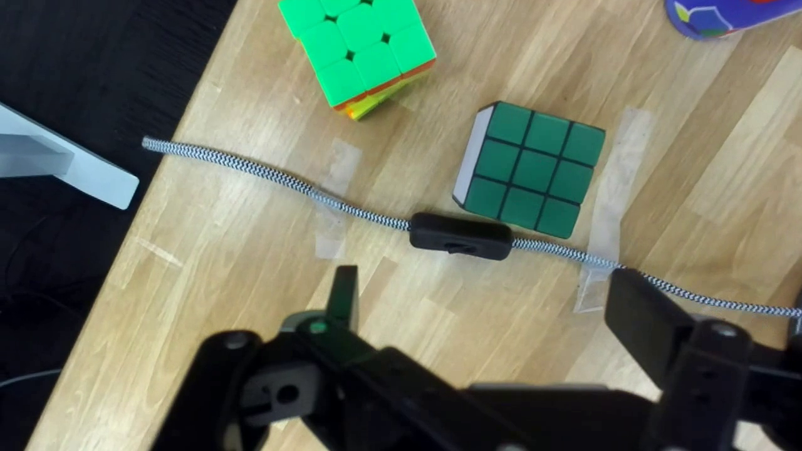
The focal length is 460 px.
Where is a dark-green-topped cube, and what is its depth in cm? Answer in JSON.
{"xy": [533, 151], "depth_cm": 21.8}
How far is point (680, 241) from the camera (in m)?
0.282
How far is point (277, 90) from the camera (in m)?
0.270
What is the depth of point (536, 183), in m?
0.221
